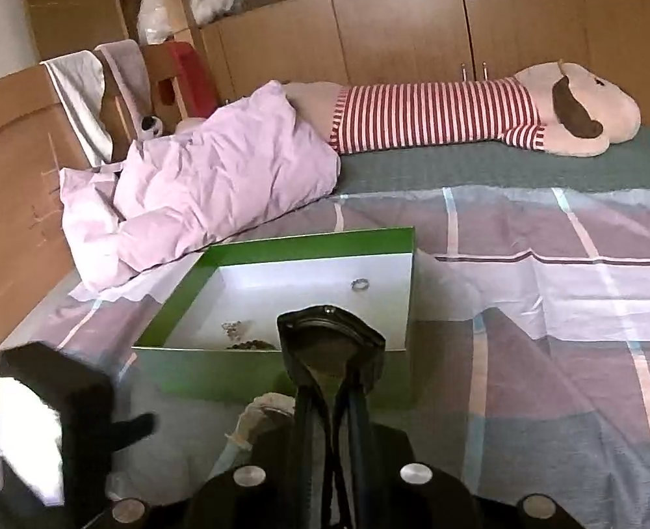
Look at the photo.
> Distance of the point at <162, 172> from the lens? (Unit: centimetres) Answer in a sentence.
Relative to the camera, the point at <162, 172> sits at a depth of 69.9 cm.
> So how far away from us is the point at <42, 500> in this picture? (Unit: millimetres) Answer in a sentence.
In this image, the depth of the point at <42, 500> is roughly 101 mm.
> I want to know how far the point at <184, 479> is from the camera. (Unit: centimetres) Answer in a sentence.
The camera sees the point at <184, 479> at a depth of 30.3 cm.
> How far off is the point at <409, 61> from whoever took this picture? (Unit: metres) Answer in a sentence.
The distance between the lens and the point at <409, 61> is 1.072 m.
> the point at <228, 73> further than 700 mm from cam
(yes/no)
yes
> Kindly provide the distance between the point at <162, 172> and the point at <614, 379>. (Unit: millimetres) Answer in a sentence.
distance from the point at <162, 172> to the point at <614, 379> is roughly 758 mm
